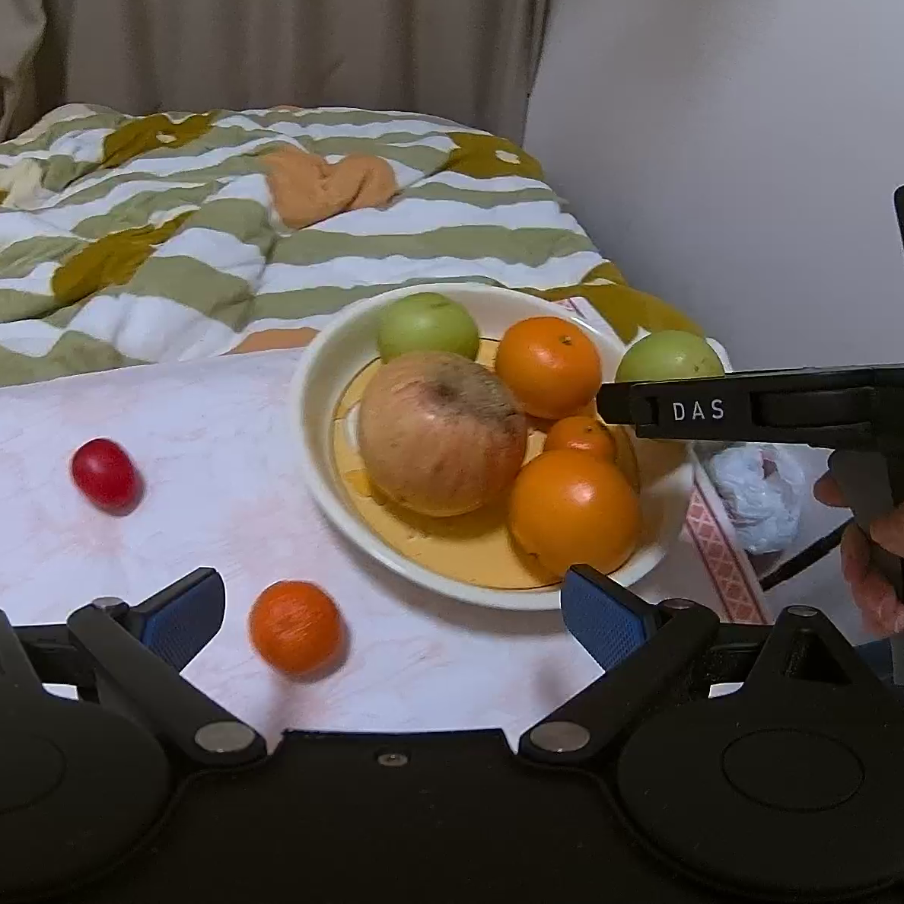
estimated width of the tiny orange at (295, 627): 0.036 metres
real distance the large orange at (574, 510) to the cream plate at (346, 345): 0.149 metres
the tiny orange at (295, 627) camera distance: 0.196 metres
